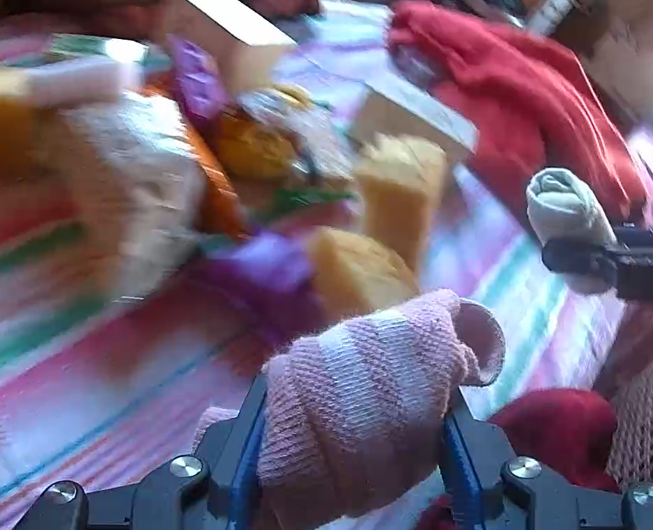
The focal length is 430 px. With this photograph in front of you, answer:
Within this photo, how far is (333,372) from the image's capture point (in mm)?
99

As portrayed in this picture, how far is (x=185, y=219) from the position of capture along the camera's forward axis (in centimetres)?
18.3

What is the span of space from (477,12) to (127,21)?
5.304 feet

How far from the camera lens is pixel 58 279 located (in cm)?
18.0

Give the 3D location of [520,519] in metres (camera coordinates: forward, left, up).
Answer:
(0.063, -0.035, -0.047)

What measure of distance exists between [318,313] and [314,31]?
38.3 centimetres

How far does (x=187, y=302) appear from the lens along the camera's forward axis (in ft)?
0.667

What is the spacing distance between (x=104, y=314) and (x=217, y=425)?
0.119 m

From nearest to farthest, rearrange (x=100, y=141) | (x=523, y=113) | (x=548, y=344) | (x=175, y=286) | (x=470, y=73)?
(x=100, y=141) → (x=175, y=286) → (x=548, y=344) → (x=523, y=113) → (x=470, y=73)

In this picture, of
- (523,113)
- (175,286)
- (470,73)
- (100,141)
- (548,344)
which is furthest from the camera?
(470,73)

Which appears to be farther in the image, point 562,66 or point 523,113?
point 562,66

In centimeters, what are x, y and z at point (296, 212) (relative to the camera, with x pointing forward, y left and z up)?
(27.2, 1.9, 3.3)

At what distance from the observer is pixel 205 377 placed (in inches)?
7.26

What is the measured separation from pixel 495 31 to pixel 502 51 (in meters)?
0.130

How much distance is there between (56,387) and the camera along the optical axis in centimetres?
15.2

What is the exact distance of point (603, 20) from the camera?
6.675ft

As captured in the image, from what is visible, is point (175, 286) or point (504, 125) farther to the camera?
point (504, 125)

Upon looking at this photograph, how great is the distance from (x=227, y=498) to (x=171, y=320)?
136 mm

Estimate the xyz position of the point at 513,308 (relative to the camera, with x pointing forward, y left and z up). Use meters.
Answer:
(0.300, -0.140, -0.032)

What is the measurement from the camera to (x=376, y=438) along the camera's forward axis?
0.300 feet

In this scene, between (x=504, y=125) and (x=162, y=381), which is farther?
(x=504, y=125)

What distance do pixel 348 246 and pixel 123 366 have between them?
0.116 metres

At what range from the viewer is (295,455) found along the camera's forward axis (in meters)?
0.089
